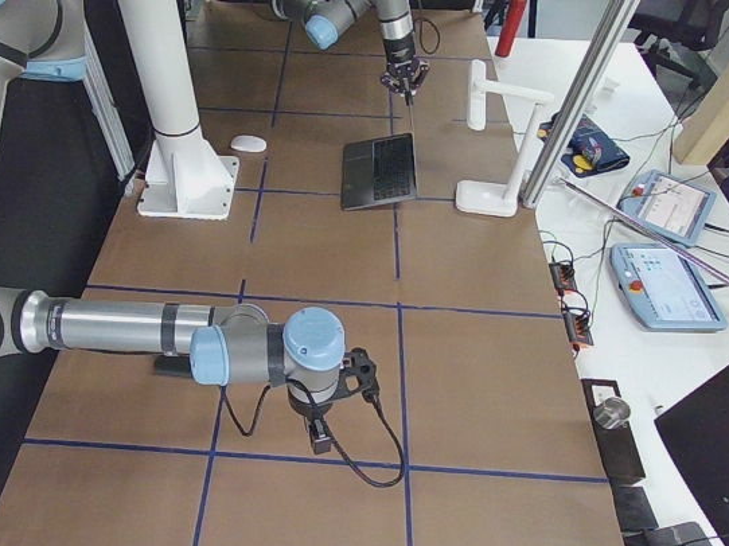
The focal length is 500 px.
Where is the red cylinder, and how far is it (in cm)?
(509, 35), 205.7 cm
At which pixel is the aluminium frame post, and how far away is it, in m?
(614, 23), 1.020 m
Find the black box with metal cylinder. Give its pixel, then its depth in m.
(609, 412), 1.085 m
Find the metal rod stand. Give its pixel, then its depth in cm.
(722, 273), 138.7 cm
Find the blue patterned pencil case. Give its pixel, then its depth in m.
(592, 151), 1.714 m
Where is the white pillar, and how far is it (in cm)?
(154, 28), 105.7 cm
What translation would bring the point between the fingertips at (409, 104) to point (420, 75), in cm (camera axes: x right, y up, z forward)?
0.9, 3.5, -8.6
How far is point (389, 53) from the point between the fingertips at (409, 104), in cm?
16.8
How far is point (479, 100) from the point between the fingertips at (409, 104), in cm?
23.5
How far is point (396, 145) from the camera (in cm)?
154.5
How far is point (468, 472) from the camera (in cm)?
100.3
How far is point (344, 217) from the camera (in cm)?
142.0
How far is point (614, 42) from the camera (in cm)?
104.4
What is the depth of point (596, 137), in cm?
176.3
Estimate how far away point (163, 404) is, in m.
1.088
